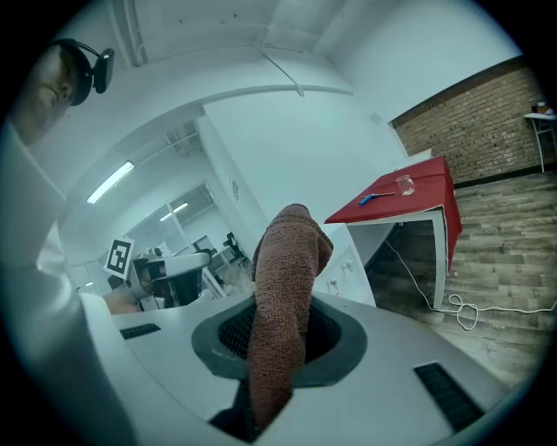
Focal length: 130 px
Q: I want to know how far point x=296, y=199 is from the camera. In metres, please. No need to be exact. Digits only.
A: 0.98
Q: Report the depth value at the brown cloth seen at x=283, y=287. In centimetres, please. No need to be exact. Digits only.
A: 7
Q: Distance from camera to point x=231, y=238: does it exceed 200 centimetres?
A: yes
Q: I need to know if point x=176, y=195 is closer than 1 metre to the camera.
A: no
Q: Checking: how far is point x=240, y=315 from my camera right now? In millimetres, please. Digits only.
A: 68
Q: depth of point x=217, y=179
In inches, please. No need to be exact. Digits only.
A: 100
